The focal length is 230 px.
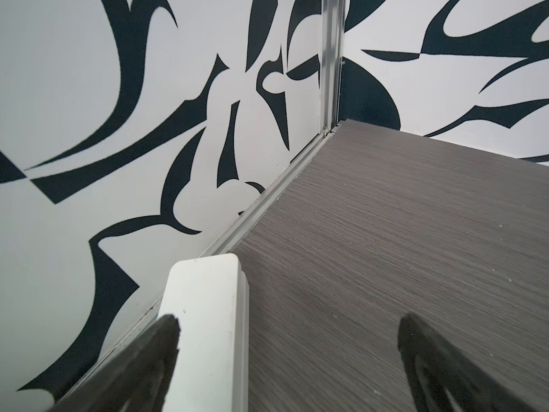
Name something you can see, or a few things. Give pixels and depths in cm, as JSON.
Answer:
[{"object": "white box", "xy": [206, 321], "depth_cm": 19.2}]

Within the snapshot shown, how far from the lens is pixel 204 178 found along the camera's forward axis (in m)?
0.312

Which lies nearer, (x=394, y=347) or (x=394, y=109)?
(x=394, y=347)

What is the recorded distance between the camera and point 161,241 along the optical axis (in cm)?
29.4

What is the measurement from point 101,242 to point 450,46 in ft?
1.777

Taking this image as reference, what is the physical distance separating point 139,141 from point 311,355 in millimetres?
253

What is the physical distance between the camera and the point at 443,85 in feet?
1.245

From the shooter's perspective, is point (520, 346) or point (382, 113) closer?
point (520, 346)

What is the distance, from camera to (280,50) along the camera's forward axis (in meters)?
0.345

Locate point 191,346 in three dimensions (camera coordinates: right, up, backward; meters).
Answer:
(-0.062, -0.099, -0.182)

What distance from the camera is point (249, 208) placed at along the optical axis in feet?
1.319

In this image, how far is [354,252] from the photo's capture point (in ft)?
0.913

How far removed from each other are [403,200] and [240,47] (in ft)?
0.962

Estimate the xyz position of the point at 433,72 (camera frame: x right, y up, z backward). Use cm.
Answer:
(27.7, 21.7, -37.8)

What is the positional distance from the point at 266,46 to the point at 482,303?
0.387 metres

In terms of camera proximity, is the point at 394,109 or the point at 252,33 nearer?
the point at 252,33

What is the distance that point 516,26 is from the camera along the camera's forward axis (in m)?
0.294

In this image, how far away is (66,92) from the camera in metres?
0.181
